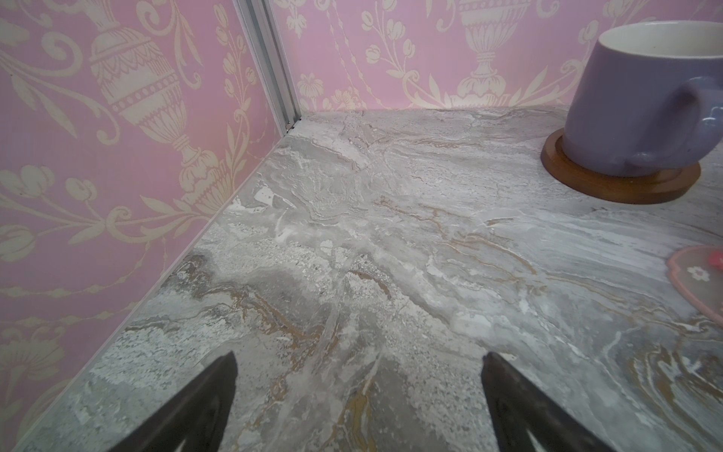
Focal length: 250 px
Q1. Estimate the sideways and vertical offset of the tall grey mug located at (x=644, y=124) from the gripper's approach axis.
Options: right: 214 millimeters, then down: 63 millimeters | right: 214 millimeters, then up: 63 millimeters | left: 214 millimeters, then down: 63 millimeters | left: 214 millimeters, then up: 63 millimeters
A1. right: 214 millimeters, then up: 63 millimeters

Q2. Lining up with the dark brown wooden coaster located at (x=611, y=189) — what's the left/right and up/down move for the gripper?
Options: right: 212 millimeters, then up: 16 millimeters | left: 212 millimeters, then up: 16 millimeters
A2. right: 212 millimeters, then up: 16 millimeters

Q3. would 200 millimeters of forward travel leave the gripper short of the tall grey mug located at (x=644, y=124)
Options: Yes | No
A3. No

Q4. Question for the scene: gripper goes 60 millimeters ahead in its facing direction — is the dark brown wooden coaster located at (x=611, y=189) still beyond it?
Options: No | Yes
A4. Yes

